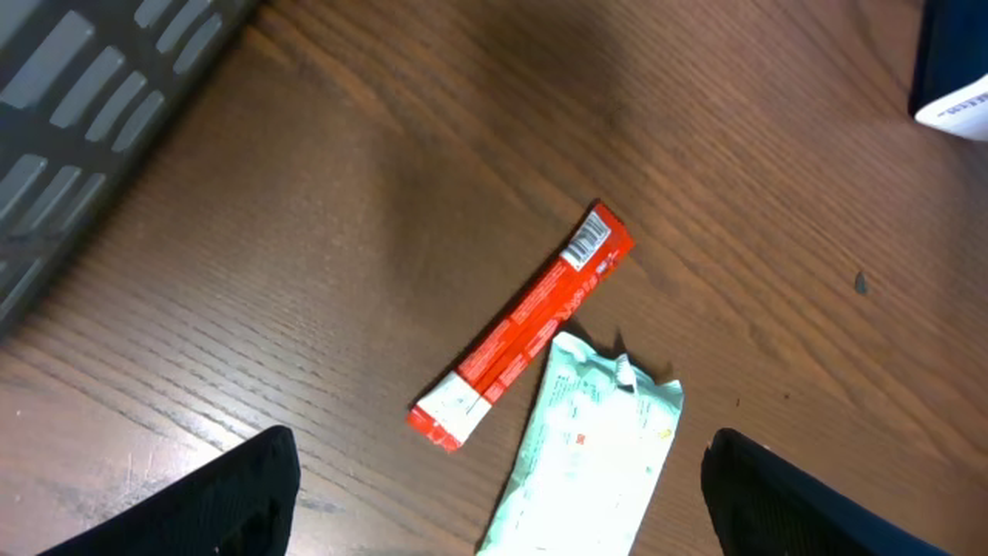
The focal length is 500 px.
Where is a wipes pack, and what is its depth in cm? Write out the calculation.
Position in the image: (605, 416)
Edges: (521, 443), (653, 489)
Span in the image = sqrt((653 - 521)**2 + (489 - 443)**2) = 140 px
True span ~ 7.3 cm
Distance = focal length * true span / span in the image = 500 * 7.3 / 140 = 26.1 cm
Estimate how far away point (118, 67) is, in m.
0.145
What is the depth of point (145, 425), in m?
0.228
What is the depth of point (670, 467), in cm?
30.2
